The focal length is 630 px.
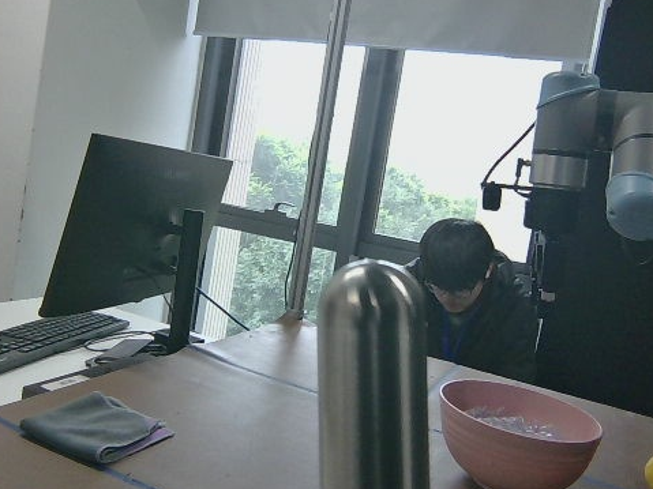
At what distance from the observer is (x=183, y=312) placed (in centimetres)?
124.9

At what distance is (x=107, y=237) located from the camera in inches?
43.46

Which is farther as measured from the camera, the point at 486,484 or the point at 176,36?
the point at 176,36

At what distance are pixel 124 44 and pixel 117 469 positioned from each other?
6.902 ft

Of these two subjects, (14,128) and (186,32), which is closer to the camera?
(14,128)

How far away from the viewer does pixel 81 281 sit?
3.532ft

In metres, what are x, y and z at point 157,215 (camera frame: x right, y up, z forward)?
(-0.328, 0.056, 1.233)

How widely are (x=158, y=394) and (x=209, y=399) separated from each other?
2.80 inches

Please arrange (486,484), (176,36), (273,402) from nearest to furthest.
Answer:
(486,484), (273,402), (176,36)

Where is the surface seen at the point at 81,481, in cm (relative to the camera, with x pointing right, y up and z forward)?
(-24.7, -23.9, 64.6)

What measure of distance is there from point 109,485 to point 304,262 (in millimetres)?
830

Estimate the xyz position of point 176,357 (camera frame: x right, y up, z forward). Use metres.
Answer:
(-0.252, -0.190, 1.072)

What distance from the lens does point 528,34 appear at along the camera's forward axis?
227.8 cm

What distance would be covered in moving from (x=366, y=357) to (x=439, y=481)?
2.367 ft

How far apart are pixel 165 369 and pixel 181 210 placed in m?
0.41

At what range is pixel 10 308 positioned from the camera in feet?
5.03

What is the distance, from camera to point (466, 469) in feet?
2.46

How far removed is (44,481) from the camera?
632 mm

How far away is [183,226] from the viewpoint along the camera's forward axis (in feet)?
4.12

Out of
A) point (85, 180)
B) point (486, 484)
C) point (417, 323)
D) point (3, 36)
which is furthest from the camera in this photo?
point (3, 36)

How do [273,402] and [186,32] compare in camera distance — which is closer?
[273,402]

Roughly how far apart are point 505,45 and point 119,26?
1.45 metres

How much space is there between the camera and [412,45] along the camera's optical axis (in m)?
2.44
